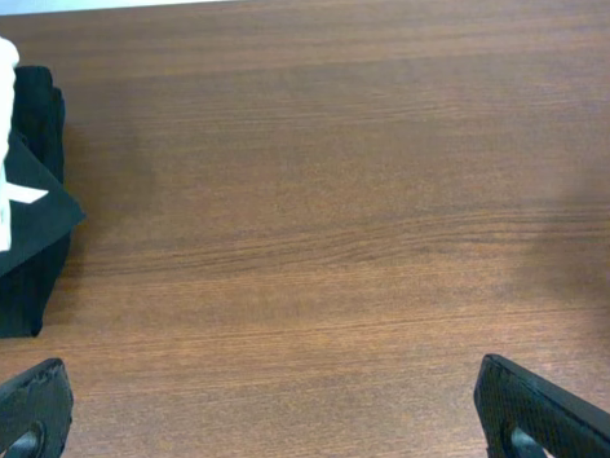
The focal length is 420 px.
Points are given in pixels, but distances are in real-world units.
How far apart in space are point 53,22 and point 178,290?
1.456ft

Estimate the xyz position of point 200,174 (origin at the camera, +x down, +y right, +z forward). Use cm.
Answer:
(-5.8, -11.0, 43.7)

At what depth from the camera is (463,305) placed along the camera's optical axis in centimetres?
38.3

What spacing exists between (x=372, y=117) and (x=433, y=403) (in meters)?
0.308

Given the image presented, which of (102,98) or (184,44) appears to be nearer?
(102,98)

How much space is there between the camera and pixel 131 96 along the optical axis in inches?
19.20

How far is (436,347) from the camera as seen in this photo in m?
0.364

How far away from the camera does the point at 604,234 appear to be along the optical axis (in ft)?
1.408

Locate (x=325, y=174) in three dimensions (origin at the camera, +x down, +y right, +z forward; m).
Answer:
(-0.058, 0.020, 0.446)

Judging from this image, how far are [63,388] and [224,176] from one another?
1.184 feet

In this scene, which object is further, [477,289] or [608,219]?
[608,219]

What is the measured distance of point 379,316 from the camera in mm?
374

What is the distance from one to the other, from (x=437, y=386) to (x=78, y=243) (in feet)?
1.141

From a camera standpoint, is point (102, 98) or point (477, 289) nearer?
point (477, 289)

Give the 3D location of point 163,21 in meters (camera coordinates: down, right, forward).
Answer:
(-0.282, -0.193, 0.557)

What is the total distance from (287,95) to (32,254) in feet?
1.054

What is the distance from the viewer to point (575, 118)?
0.505 meters

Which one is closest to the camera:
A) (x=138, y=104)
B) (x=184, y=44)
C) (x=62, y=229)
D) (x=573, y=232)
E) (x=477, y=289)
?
(x=62, y=229)

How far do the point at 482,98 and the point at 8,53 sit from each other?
0.504 m

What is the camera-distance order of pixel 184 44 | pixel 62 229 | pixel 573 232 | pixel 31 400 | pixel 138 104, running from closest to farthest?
pixel 31 400, pixel 62 229, pixel 573 232, pixel 138 104, pixel 184 44

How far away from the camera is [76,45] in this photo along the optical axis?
527mm

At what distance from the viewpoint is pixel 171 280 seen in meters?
0.378

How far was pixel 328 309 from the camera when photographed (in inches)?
14.70
